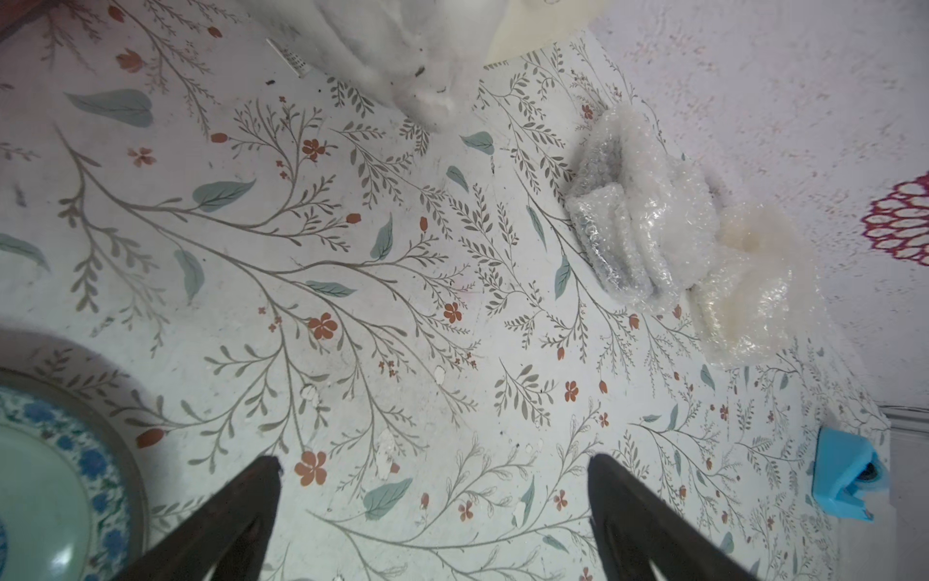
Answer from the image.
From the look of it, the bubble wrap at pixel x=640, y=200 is 10.4 inches from the camera.
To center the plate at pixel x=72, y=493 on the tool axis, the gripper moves 6.6 inches to the left and 2.1 inches down.
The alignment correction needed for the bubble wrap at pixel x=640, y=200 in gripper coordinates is 6.1 inches to the right and 1.1 inches up.
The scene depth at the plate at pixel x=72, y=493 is 5.6 inches.
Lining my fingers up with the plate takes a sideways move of 6.6 inches to the left.
